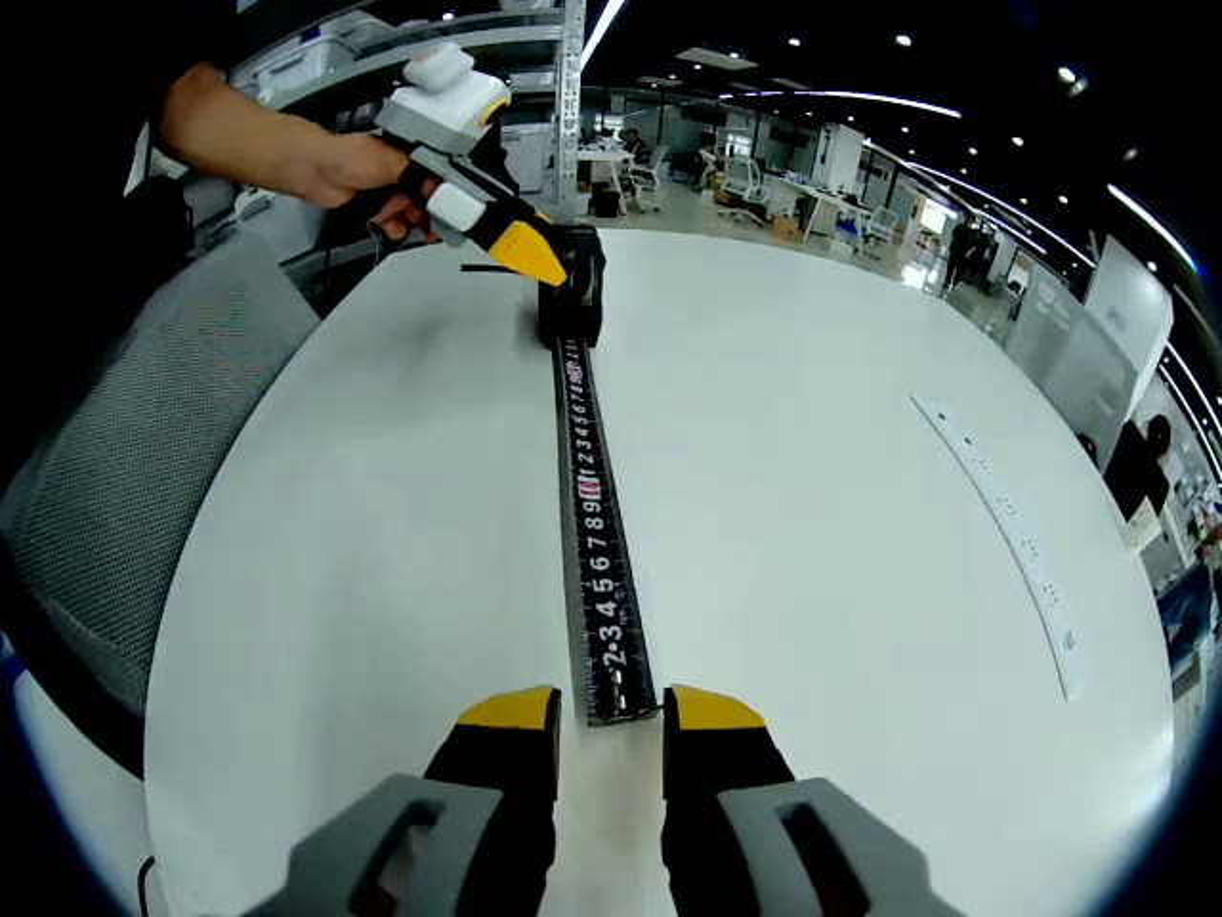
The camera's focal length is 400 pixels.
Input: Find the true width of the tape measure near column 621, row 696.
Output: Something like 24 millimetres.
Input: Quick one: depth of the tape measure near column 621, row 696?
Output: The depth is 123 millimetres.
